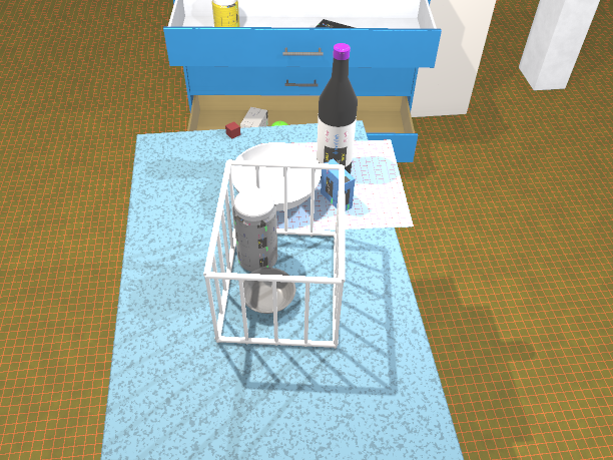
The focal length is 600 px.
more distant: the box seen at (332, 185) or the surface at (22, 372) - the surface at (22, 372)
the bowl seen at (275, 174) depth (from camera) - 127.4 centimeters
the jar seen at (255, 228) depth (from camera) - 101.2 centimeters
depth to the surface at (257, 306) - 105.2 centimeters
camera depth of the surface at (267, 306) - 105.3 centimeters
